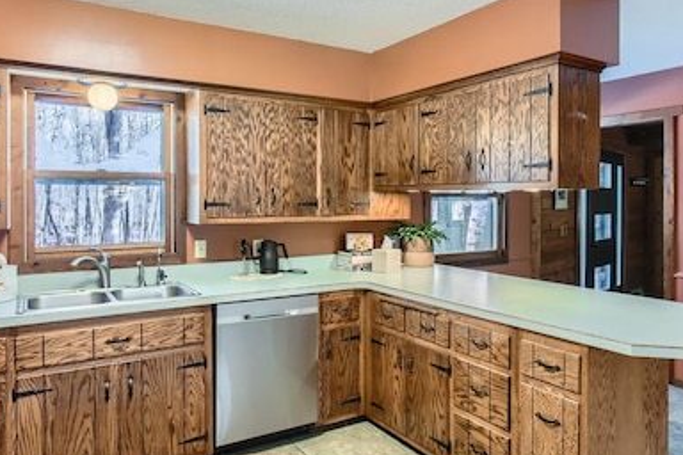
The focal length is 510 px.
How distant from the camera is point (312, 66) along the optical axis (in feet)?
11.9

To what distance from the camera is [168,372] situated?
270 centimetres

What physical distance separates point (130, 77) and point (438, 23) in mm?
1930

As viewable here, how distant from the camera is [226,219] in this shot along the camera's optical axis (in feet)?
10.7

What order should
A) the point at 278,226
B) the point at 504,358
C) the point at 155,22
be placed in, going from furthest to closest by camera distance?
the point at 278,226 → the point at 155,22 → the point at 504,358

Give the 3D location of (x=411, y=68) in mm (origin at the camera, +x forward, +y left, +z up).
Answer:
(3530, -492, 1114)

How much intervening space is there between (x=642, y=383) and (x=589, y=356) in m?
0.42

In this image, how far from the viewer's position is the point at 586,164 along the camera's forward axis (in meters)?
2.71

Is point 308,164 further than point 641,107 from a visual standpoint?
No

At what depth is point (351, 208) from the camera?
3.76 meters

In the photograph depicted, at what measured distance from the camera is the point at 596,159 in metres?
2.75

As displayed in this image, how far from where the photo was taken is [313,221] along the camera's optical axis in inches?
149

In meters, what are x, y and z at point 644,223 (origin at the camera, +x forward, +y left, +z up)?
(6.21, -3.69, 0.06)

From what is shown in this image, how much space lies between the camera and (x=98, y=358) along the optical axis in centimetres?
252

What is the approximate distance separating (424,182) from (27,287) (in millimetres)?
2450

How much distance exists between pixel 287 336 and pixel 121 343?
2.92ft

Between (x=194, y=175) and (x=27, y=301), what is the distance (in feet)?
3.75

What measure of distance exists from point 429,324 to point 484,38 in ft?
5.49

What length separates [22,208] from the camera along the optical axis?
2.92 metres

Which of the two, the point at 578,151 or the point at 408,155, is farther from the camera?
the point at 408,155

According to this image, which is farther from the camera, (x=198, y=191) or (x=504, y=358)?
(x=198, y=191)

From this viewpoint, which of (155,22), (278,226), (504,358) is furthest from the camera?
(278,226)

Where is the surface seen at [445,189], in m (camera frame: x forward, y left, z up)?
(3.32, -0.68, 0.25)
